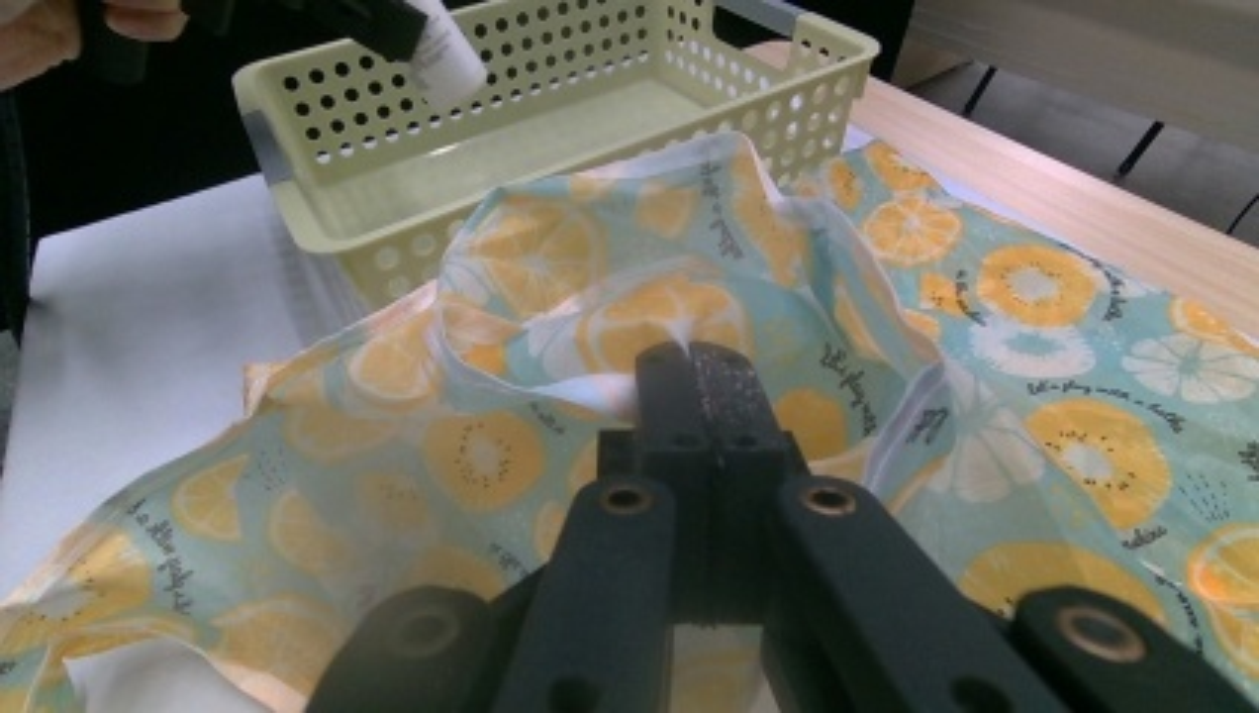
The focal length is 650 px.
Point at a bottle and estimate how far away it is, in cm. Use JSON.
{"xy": [446, 66], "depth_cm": 27.3}
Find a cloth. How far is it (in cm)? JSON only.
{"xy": [1055, 363], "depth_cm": 26.3}
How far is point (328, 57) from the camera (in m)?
0.382
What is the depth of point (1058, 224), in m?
0.375
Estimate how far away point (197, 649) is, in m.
0.198
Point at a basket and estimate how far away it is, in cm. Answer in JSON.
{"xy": [619, 81], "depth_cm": 48.3}
